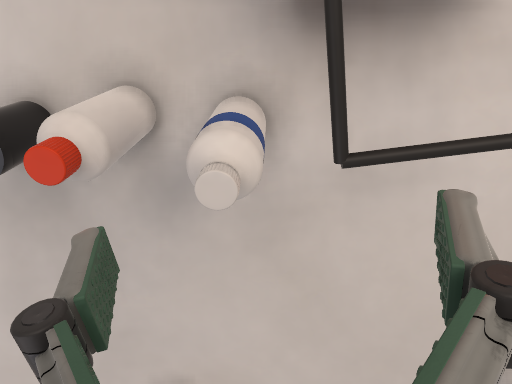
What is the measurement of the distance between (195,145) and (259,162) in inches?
1.82

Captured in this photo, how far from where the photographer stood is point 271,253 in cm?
44.8

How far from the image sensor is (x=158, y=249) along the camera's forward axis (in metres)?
0.453

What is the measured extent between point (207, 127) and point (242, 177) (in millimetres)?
51

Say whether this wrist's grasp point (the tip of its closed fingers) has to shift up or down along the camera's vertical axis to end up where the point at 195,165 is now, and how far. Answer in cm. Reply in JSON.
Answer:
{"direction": "up", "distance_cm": 3.6}

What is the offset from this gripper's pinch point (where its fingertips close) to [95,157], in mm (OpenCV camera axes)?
(-121, -42, 106)

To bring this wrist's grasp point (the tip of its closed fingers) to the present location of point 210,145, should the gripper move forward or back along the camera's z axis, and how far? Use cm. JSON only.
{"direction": "forward", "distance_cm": 9.0}

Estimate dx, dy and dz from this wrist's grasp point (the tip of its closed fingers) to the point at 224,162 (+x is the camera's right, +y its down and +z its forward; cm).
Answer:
(-2.5, -3.6, 7.7)

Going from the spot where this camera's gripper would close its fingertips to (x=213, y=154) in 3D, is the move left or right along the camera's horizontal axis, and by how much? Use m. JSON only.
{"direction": "left", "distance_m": 0.033}

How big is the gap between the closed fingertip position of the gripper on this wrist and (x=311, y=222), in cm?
27.7

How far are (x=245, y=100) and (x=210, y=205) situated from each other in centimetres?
15.5

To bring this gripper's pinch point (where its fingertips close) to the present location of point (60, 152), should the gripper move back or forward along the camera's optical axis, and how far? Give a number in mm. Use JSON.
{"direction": "forward", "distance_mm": 77}

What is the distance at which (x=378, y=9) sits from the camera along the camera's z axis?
1.084 ft

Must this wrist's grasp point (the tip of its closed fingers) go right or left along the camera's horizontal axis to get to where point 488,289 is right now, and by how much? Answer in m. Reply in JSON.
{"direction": "right", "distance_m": 0.055}

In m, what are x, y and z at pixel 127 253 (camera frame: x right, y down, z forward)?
(-0.162, 0.077, 0.457)

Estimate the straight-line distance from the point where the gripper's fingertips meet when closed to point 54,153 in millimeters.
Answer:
158

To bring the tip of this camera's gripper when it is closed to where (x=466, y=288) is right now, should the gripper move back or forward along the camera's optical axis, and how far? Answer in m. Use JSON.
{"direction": "back", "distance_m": 0.051}

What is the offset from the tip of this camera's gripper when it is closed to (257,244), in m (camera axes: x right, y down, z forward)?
(-0.003, 0.047, 0.286)

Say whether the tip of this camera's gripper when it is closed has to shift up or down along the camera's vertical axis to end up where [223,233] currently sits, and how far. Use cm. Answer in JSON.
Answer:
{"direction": "down", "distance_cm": 3.3}

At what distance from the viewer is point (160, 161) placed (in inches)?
15.85
